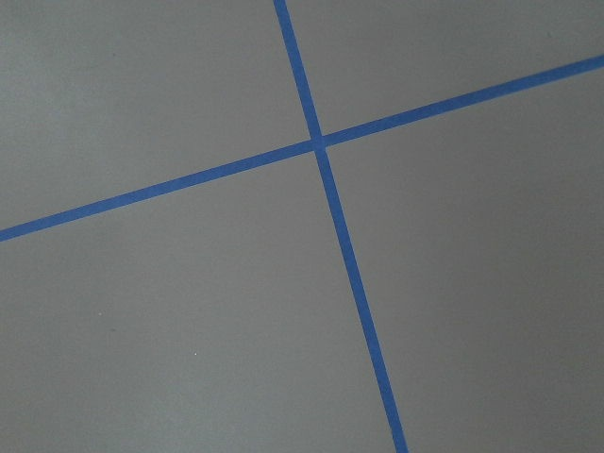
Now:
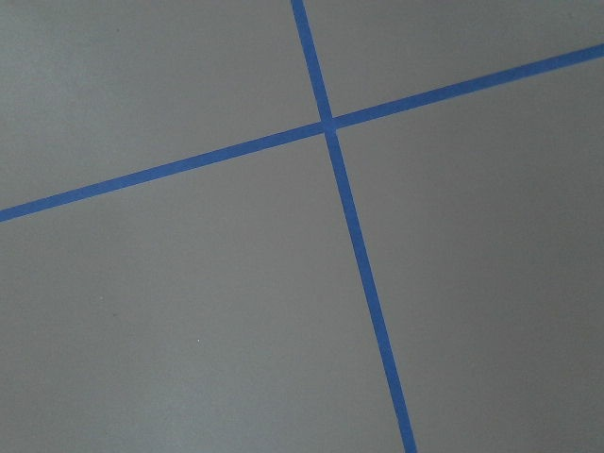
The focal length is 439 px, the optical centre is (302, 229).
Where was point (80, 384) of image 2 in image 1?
[80, 398]
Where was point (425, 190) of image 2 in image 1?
[413, 204]
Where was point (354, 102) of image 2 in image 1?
[342, 120]
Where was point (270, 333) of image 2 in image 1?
[265, 346]
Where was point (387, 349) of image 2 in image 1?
[379, 360]
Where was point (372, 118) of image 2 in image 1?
[360, 136]
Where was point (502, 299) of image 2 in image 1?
[490, 310]
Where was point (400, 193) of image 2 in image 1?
[389, 208]
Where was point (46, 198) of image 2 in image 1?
[46, 217]
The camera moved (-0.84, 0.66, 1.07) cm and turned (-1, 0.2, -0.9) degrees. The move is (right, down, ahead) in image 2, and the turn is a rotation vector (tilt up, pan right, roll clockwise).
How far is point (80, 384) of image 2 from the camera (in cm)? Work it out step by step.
In image 1: (80, 398)
Lens distortion: small
With the camera's turn undone = (80, 398) rotated by (1, -0.2, 0.9) degrees = (77, 386)
Shift in x = 77 - 80 = -3 px, too small to triangulate
Depth by eye: about 41.1 cm
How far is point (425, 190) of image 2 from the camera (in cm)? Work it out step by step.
In image 1: (413, 204)
Lens distortion: small
With the camera's turn undone = (413, 204) rotated by (1, -0.2, 0.9) degrees = (412, 198)
Shift in x = 412 - 425 = -13 px
Pixels from centre = 412 - 302 = 110 px
Depth = (focal length * move right - pixels from centre * move ahead) / shift = (439 * (-0.84) - 110 * 1.07) / (-13) = (-368.76 - 117.7) / (-13) = -486.46 / (-13) = 37.4 cm
